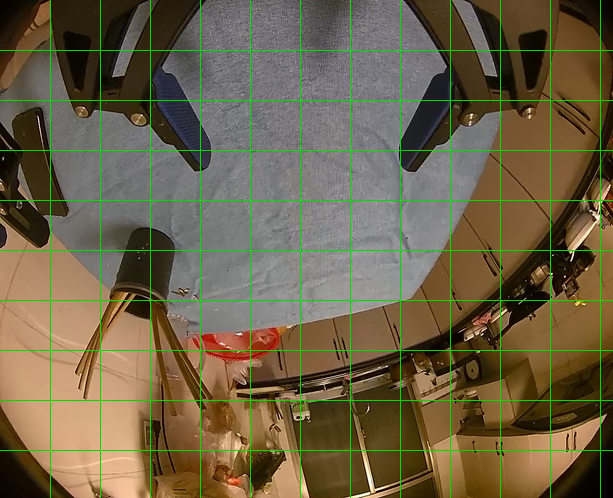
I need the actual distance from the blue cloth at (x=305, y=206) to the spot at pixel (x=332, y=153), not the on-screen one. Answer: About 7.7 centimetres
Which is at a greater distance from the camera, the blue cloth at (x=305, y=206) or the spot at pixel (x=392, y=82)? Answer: The blue cloth at (x=305, y=206)
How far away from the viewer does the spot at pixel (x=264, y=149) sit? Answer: About 21.8 centimetres
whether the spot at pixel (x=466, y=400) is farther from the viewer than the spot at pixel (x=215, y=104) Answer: Yes
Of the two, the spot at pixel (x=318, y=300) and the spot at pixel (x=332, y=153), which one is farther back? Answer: The spot at pixel (x=318, y=300)
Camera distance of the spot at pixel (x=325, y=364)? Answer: About 130.6 centimetres
